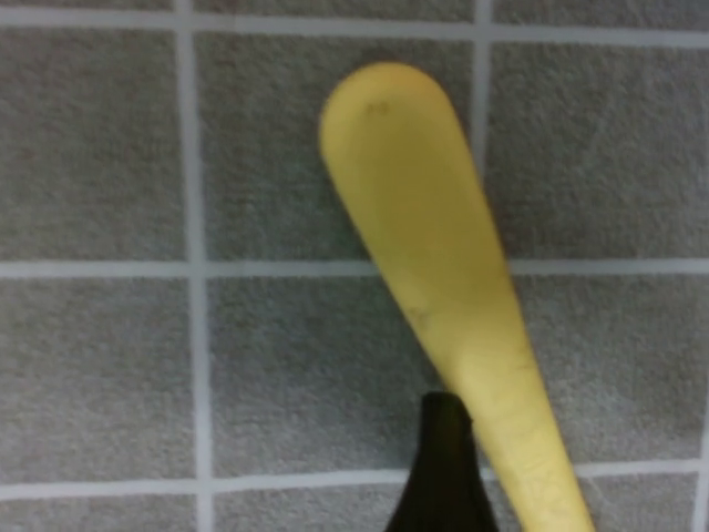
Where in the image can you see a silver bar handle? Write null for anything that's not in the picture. null
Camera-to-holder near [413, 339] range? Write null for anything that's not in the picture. null
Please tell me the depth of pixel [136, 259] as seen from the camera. I'd say 4.9 in.
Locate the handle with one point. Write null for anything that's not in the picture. [443, 256]
